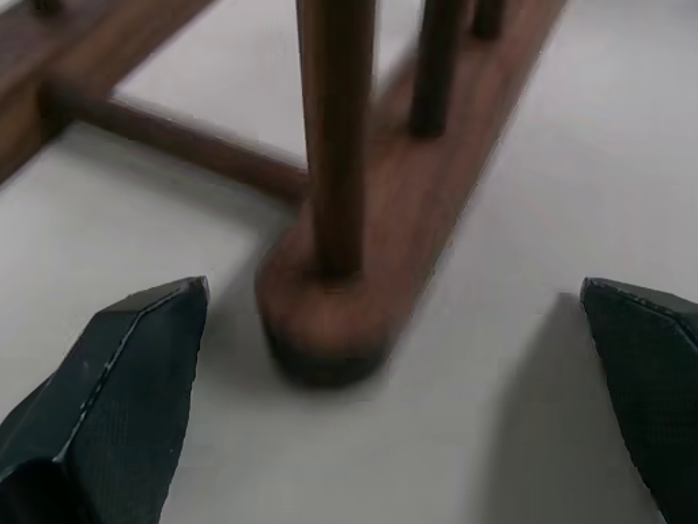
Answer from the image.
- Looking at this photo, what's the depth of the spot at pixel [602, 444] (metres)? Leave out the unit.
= 0.087
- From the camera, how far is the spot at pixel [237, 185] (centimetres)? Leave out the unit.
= 11.7
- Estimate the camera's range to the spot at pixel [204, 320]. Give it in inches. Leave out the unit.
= 3.8
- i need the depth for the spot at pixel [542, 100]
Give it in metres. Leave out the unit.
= 0.137
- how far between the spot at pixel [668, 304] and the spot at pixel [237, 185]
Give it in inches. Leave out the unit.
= 3.3
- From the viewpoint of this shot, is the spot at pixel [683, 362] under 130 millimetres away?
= yes
